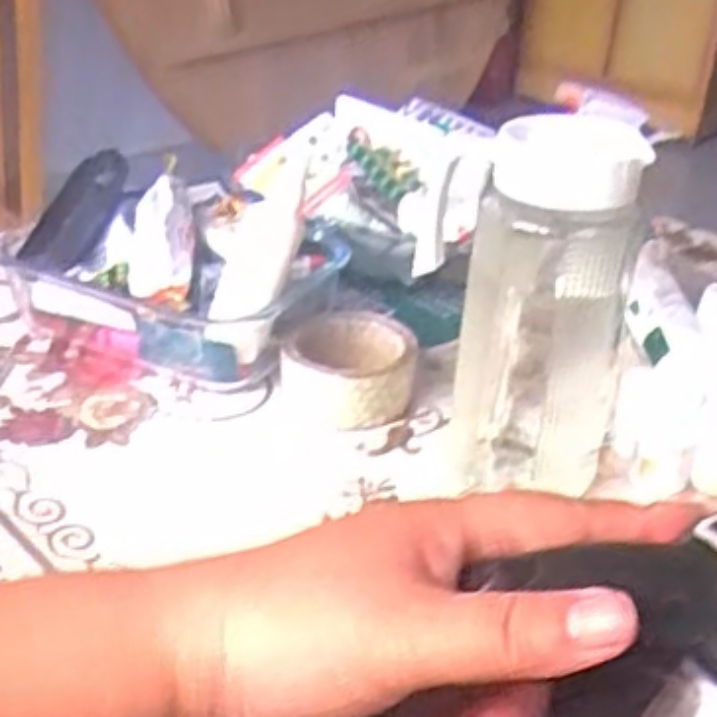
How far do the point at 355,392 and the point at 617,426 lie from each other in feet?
0.52

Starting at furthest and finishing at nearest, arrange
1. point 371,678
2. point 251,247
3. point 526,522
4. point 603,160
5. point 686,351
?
point 251,247
point 686,351
point 603,160
point 526,522
point 371,678

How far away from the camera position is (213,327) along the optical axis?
2.241 feet

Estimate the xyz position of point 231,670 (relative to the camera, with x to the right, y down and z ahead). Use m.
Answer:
(-0.033, 0.080, 0.286)

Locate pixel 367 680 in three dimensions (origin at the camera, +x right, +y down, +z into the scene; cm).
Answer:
(0.2, 8.1, 28.0)

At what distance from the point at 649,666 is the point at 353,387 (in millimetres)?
402

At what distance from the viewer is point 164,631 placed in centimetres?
29.1

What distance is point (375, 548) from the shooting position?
30.0 centimetres

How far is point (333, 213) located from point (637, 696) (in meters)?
0.56

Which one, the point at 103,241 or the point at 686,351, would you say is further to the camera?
the point at 103,241

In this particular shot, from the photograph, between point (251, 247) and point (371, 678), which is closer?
point (371, 678)

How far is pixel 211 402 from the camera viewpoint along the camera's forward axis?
0.71m

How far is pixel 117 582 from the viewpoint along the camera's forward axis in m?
0.31

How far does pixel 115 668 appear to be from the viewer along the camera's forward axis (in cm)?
28.9

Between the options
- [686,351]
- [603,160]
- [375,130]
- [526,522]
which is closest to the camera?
[526,522]

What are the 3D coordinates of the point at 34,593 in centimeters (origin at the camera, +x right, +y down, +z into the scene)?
(-8.8, 6.4, 30.3)

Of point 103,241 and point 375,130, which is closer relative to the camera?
point 103,241

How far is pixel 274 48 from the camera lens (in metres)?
2.17

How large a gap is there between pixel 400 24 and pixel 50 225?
1820 mm

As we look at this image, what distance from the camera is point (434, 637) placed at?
0.28 metres

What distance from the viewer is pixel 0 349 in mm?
753

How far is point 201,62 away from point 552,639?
6.517 ft
